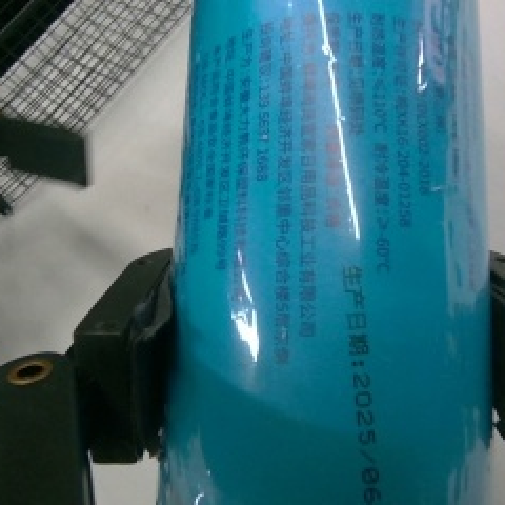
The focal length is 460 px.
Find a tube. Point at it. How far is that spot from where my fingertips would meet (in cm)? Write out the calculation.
Where the fingertips would meet: at (315, 278), depth ~ 11.2 cm
Tube: at (327, 411), depth ~ 6.4 cm
Forward = object depth - fingertip depth = 6.4 - 11.2 = -4.8 cm
Right of the fingertips ~ -0.2 cm
Down from the fingertips ~ 1.6 cm
Distance = sqrt(forward**2 + right**2 + down**2) = sqrt((-4.8)**2 + (-0.2)**2 + 1.6**2) = 5.1 cm
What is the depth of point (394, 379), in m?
0.065
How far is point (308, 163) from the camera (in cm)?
6.9
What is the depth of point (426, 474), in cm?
6.5
